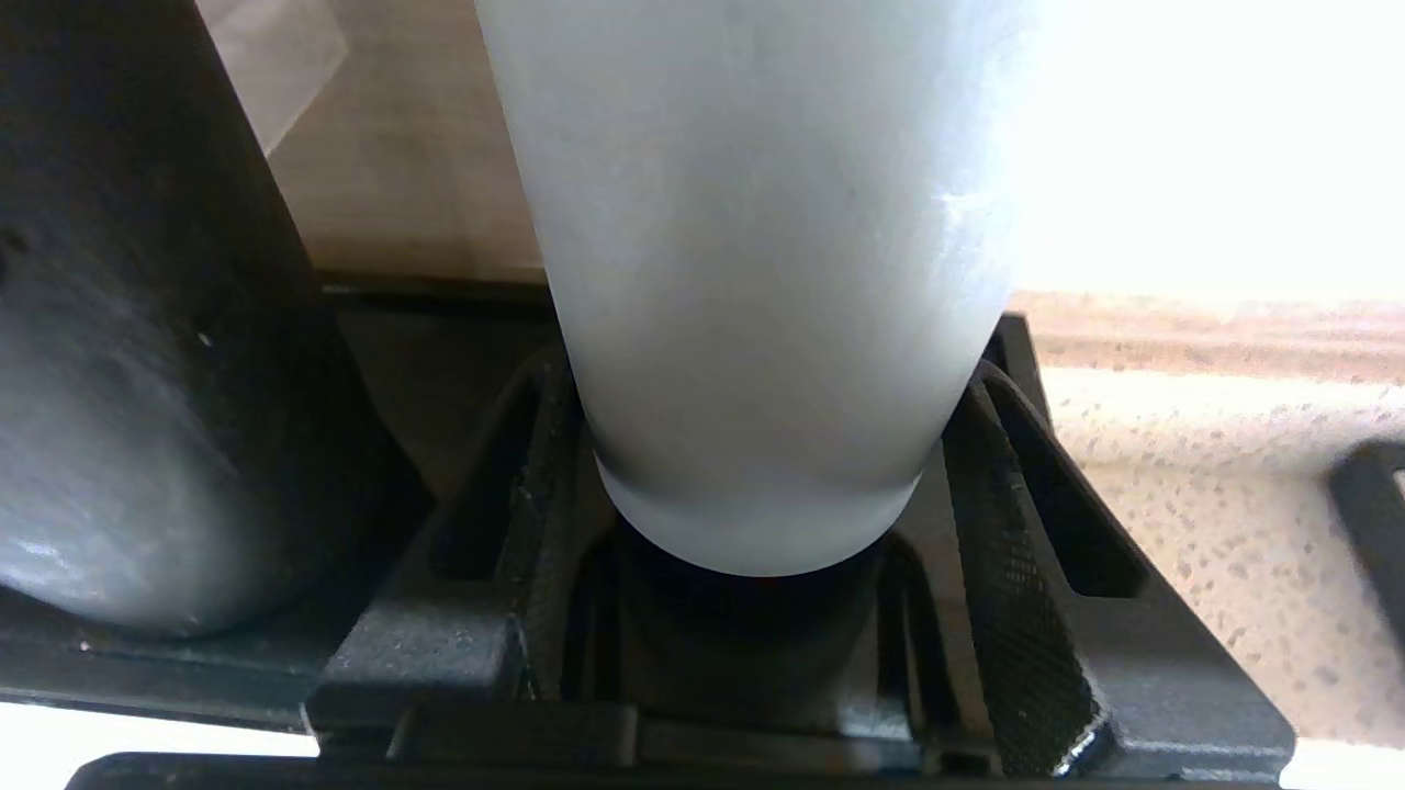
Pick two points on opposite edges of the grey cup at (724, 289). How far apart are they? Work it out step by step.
Physical span ≈ 4.0 cm
Edge pixels: (550, 289), (1010, 289)
Span in pixels = 1010 - 550 = 460 px
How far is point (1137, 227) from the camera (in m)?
0.17
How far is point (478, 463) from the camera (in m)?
0.07
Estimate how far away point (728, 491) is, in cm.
7.4
